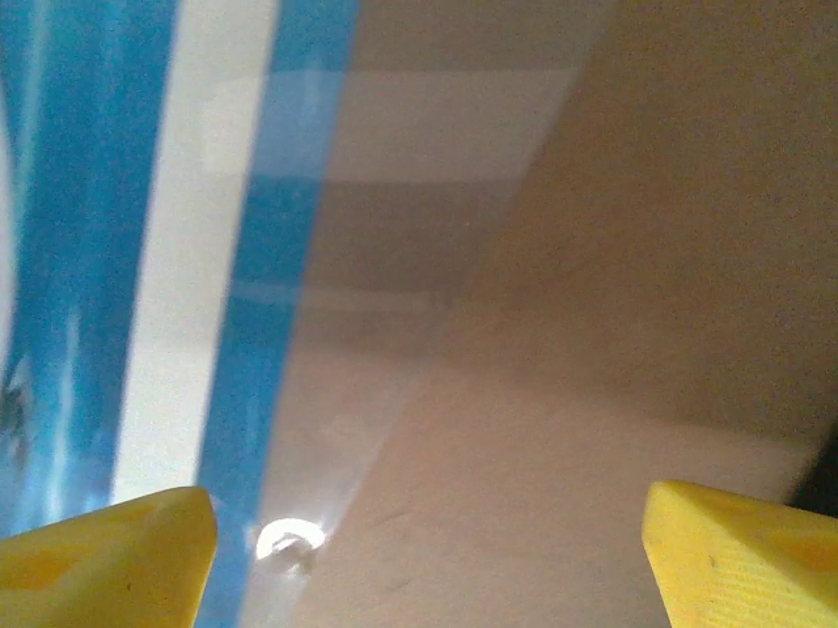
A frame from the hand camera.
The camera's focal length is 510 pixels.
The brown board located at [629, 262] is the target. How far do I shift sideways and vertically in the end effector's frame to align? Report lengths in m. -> Right: 0.044 m / up: 0.035 m.
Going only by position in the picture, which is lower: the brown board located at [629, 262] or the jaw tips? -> The jaw tips.
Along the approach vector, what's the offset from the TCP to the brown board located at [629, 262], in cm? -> 3.5 cm.
